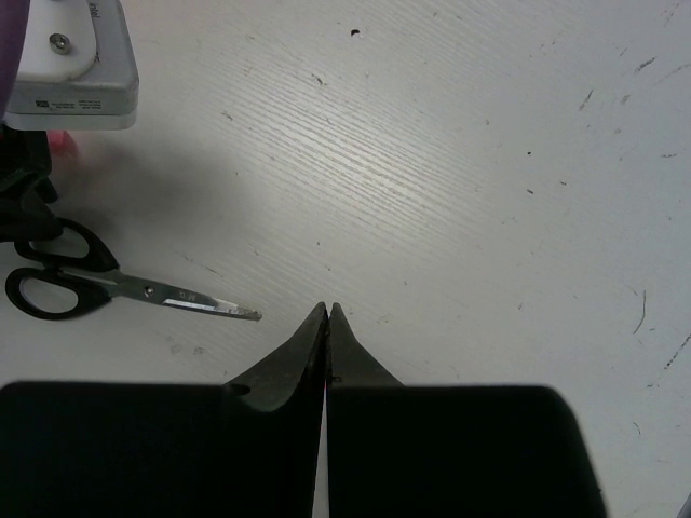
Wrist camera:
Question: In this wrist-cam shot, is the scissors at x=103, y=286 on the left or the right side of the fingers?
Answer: Easy: left.

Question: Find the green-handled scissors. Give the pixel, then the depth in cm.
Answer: I can't tell, because I don't see any green-handled scissors.

